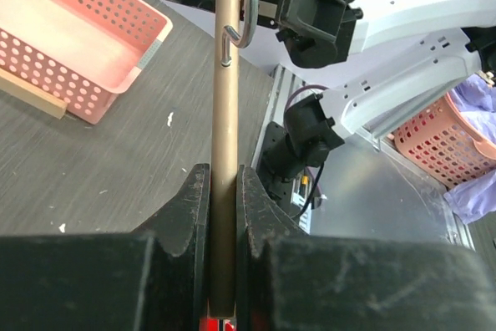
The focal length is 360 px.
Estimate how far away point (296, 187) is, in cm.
62.8
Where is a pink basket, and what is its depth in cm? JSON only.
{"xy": [442, 145], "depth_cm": 83.3}
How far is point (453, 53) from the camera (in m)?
0.43
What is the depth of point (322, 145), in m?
0.52
